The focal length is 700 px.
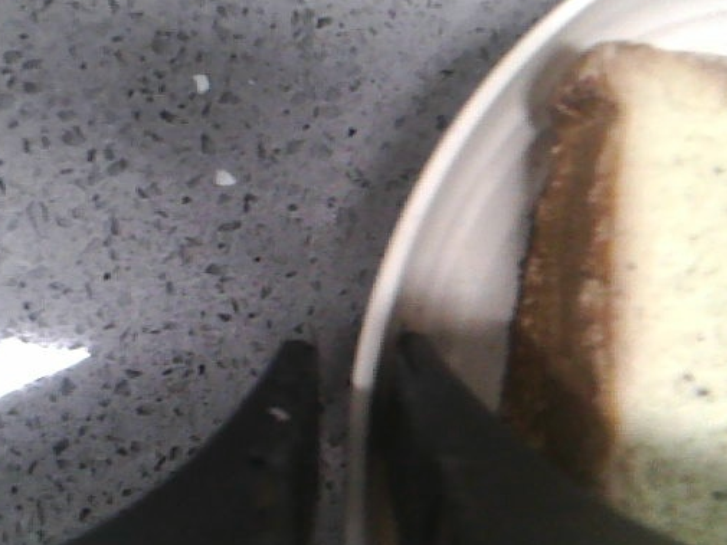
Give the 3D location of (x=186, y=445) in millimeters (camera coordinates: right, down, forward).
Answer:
(-32, 31, 131)

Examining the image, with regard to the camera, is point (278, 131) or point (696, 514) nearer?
point (696, 514)

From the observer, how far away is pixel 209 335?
131 millimetres

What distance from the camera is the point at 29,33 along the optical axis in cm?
12.0

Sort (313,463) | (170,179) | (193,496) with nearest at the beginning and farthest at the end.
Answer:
1. (193,496)
2. (313,463)
3. (170,179)

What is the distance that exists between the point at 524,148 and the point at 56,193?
86mm

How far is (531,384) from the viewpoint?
0.13m

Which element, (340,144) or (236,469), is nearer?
(236,469)

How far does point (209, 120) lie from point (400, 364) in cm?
5.8

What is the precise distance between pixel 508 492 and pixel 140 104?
9.3cm

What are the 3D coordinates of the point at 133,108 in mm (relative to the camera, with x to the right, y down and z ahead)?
(-42, -30, 126)

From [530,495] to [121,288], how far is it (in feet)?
0.27

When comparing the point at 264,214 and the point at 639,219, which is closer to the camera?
the point at 639,219

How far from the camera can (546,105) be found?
0.13 meters

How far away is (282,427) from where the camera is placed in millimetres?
89

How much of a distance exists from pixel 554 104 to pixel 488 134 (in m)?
0.01

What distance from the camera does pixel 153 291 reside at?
12.8 centimetres

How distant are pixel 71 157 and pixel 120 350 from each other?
0.116 feet

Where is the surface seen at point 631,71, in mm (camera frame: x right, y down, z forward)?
(42, -31, 109)

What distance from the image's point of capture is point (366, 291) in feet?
0.46

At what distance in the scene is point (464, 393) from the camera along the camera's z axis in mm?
99

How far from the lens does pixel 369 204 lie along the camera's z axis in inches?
5.44

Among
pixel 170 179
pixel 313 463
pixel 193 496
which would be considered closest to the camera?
pixel 193 496
